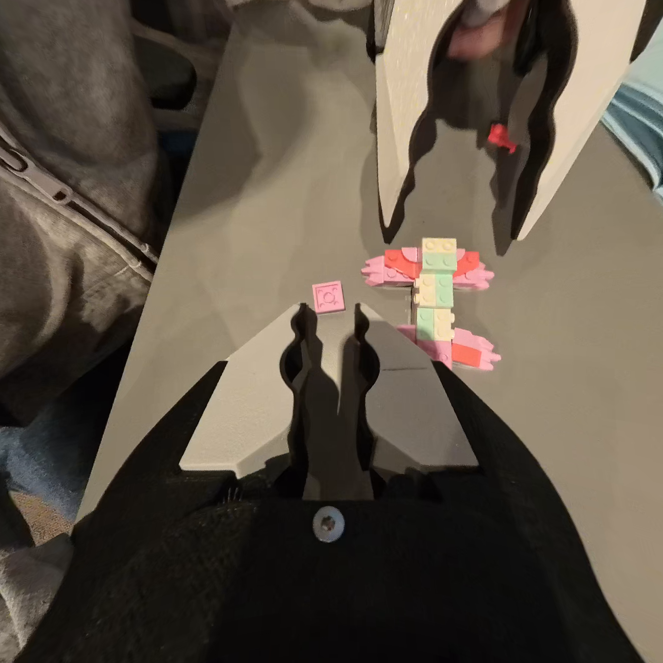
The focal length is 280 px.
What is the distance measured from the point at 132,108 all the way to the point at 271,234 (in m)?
0.12

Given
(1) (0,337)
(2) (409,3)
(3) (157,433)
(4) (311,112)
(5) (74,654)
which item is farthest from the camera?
(4) (311,112)

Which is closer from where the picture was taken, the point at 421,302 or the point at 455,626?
the point at 455,626

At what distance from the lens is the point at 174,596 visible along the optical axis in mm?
42

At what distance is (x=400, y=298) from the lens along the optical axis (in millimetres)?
156

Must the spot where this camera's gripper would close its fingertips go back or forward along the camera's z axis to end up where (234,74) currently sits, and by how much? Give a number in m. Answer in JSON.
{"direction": "forward", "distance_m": 0.041}

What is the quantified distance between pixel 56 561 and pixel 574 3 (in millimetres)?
306

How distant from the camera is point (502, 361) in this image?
0.15 meters

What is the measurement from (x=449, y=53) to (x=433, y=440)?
20.5 cm

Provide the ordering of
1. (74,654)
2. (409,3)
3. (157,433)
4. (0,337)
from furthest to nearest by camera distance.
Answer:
(0,337) → (409,3) → (157,433) → (74,654)

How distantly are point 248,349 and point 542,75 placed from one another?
0.17m

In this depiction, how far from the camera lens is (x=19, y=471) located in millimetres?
258

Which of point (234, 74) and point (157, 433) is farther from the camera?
point (234, 74)

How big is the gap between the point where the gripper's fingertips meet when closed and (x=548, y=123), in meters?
0.12

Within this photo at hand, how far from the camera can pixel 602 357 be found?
0.14m

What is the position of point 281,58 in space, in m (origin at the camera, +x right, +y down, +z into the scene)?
(-0.035, -0.191, 0.194)

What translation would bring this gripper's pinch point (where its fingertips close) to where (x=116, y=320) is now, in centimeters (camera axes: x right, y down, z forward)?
(-15.9, 0.6, 5.3)

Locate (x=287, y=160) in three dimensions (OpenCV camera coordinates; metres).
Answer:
(-0.028, -0.110, 0.178)

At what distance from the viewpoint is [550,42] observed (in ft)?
0.35

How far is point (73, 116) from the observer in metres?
0.14

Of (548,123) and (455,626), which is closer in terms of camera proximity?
(455,626)

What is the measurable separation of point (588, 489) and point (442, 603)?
142 mm

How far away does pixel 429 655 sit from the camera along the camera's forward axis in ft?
0.12

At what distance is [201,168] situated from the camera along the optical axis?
0.18 m

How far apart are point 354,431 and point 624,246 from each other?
0.18 m

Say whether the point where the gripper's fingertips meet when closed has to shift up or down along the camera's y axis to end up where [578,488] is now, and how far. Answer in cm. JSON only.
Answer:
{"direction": "down", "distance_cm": 8.8}

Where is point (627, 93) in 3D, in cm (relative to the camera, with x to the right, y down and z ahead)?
(16.5, -13.2, 15.4)
